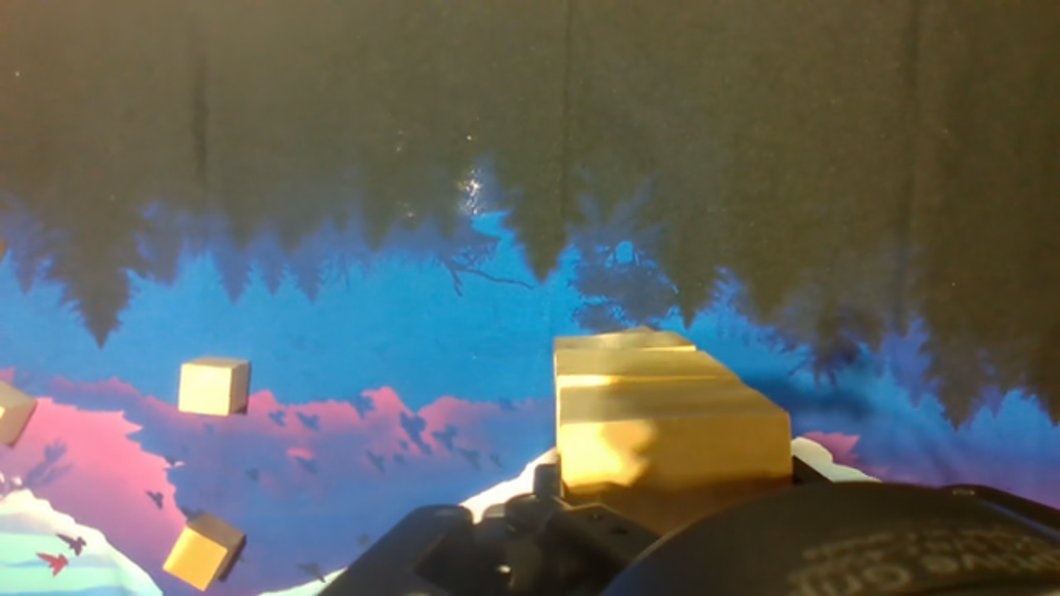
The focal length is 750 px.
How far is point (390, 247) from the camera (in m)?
0.48
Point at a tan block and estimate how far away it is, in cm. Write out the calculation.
Position in the image: (17, 403)
Edge pixels: (18, 389), (18, 439)
Apparent span = 439 − 389 = 50 px
Real span ≈ 3.3 cm
Distance = focal length × real span / apparent span = 750 × 3.3 / 50 = 49.5 cm
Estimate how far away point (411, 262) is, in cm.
47.7
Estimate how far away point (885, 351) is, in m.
0.48
